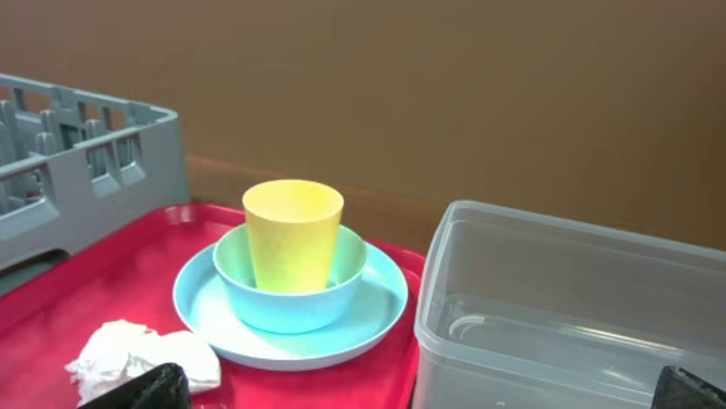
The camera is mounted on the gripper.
The approach-axis offset between the TCP and the yellow cup at (292, 205) is 0.274 meters.
Measured along the approach axis, the fingertips are short of the blue plate at (317, 348) by 0.203 meters.
I need to move sideways to line up with the yellow cup at (292, 205), and the move is 0.103 meters to the left.
In the left-right direction, the blue plate at (317, 348) is displaced from the claw by 0.076 meters to the left.
